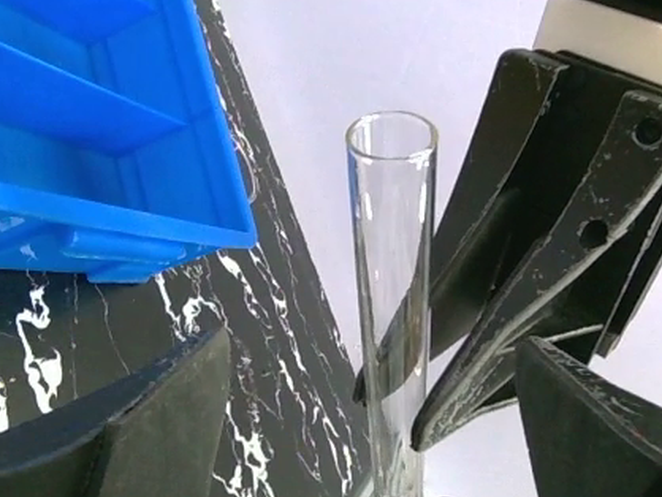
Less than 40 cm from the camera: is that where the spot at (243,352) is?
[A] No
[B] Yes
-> [A] No
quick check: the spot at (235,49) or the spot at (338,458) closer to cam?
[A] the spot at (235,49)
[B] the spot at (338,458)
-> [B] the spot at (338,458)
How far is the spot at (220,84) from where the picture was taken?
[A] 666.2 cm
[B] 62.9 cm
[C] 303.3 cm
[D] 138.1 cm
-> [B] 62.9 cm
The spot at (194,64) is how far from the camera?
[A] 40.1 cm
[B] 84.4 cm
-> [A] 40.1 cm
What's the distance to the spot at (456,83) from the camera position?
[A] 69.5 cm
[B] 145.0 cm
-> [A] 69.5 cm
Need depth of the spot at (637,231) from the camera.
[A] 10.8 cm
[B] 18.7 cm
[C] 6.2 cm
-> [B] 18.7 cm
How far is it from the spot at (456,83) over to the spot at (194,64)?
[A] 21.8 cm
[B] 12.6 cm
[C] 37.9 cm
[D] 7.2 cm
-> [C] 37.9 cm
